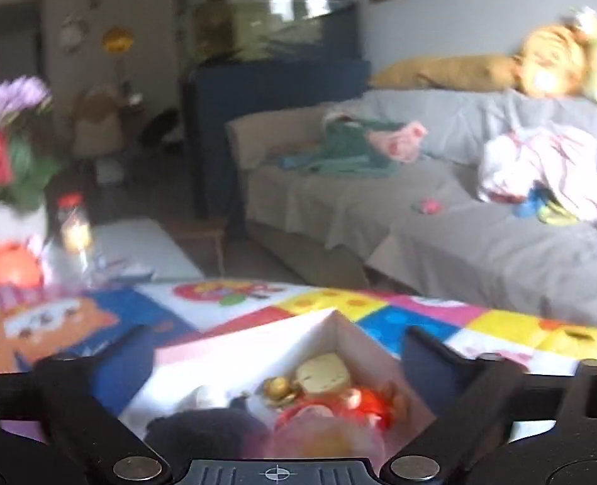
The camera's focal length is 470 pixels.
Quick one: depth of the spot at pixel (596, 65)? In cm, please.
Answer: About 117.8 cm.
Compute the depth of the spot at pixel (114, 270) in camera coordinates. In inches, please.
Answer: About 40.5 in.
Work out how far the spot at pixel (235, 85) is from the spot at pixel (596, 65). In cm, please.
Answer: About 160.3 cm.
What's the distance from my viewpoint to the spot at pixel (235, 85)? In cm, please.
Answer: About 216.8 cm.
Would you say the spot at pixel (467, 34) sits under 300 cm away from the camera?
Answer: Yep.
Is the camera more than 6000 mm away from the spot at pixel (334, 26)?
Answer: Nope.
